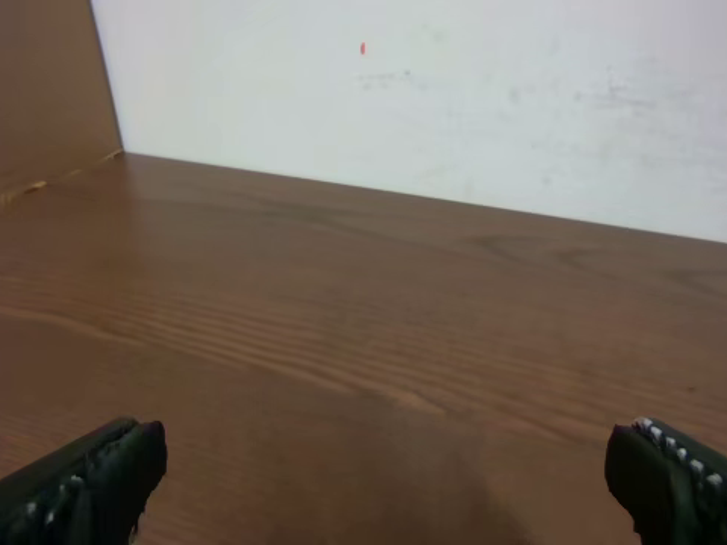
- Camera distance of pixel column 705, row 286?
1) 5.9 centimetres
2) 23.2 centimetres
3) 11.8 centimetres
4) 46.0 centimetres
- 4) 46.0 centimetres
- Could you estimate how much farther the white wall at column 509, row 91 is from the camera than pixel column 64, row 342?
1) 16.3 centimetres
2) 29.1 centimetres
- 1) 16.3 centimetres
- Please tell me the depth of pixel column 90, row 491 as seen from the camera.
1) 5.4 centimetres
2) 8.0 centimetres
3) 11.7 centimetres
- 2) 8.0 centimetres
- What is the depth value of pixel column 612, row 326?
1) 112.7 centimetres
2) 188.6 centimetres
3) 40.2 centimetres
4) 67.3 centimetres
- 3) 40.2 centimetres
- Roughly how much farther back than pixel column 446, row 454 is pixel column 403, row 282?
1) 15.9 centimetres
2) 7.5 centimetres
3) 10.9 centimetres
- 1) 15.9 centimetres
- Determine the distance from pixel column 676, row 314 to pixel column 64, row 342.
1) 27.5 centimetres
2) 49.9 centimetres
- 2) 49.9 centimetres
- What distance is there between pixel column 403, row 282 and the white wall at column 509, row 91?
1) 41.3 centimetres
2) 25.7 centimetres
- 2) 25.7 centimetres
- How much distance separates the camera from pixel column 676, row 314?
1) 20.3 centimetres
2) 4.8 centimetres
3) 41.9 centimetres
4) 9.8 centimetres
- 3) 41.9 centimetres
